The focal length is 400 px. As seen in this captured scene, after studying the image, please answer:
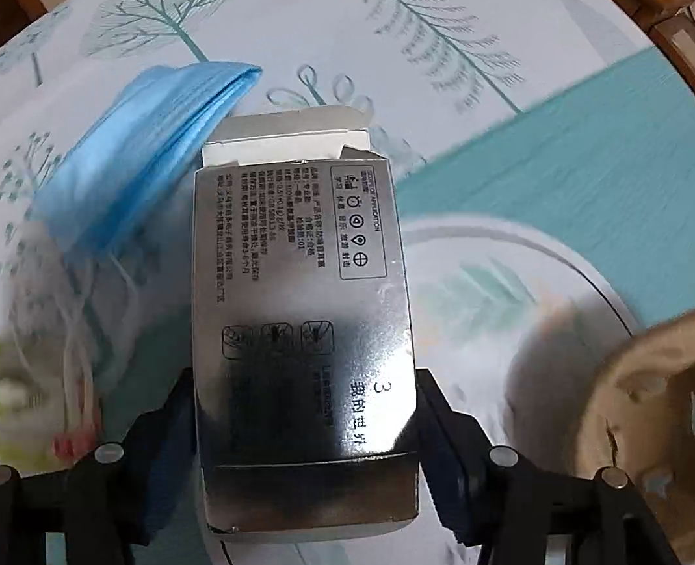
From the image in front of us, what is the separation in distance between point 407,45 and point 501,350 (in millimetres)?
144

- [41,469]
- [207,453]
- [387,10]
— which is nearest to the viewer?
[207,453]

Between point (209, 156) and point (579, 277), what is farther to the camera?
point (579, 277)

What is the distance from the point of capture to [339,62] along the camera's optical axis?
0.534ft

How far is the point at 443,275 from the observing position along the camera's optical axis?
14.5 cm

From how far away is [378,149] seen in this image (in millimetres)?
154

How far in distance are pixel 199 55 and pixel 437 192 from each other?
0.13 metres

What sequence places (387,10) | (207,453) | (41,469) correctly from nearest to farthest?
(207,453) → (41,469) → (387,10)

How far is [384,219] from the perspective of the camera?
4.40 inches

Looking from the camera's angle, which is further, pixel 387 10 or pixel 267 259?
pixel 387 10

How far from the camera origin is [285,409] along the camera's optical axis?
0.10 metres

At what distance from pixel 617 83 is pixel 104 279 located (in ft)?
0.95

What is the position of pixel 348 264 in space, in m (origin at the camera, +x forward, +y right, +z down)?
(0.107, 0.000, -0.005)

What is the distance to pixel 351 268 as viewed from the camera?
0.11 meters

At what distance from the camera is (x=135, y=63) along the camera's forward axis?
0.514ft

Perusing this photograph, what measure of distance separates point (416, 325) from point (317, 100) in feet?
0.33

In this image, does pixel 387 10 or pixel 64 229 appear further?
pixel 387 10

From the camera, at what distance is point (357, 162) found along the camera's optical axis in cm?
11.4

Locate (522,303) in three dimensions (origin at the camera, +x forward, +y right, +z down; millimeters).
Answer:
(145, 68, 8)

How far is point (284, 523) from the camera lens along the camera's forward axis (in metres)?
0.09

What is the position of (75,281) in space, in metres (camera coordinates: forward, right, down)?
(0.133, -0.108, 0.000)

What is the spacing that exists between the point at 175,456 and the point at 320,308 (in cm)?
5.2

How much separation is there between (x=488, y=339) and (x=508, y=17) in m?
0.18
